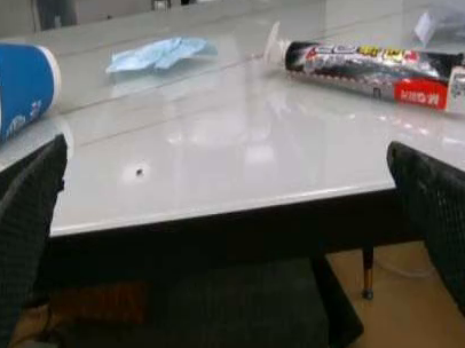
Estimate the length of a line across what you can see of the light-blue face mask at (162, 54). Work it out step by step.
Real span ≈ 13.7 cm
Edge pixels: (106, 71), (208, 41)
Span in the image = √((208 - 106)² + (71 - 41)²) = 106 px
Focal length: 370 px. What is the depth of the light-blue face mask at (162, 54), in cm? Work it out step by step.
Distance from the camera = focal length × real span / span in the image = 370 × 13.7 / 106 = 47.8 cm
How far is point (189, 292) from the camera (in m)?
1.155
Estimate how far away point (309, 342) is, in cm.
103.7
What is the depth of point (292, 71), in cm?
38.9
